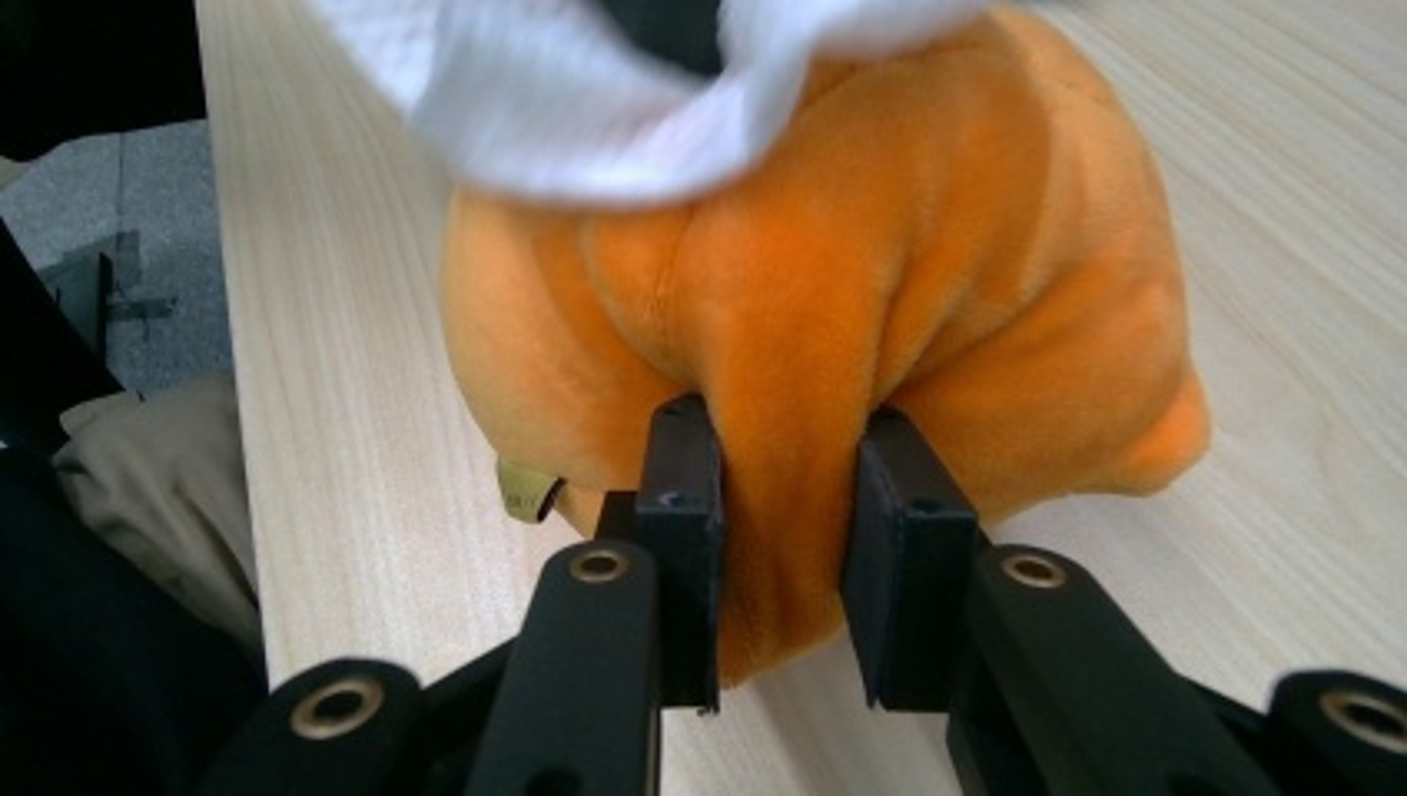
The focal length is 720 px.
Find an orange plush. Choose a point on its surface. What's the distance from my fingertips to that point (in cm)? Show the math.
Where the fingertips would meet: at (759, 453), depth ≈ 11.2 cm
Orange plush: at (924, 270), depth ≈ 8.3 cm
Ahead = object depth − fingertip depth = 8.3 − 11.2 = -2.9 cm
Right of the fingertips ≈ 1.7 cm
Down from the fingertips ≈ -2.3 cm
Total distance = √(ahead² + right² + down²) = √((-2.9)² + 1.7² + (-2.3)²) = 4.1 cm
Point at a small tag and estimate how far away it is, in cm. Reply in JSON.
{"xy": [529, 489], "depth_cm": 12.2}
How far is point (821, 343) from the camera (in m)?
0.081
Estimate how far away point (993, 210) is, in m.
0.085
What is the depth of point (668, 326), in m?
0.086
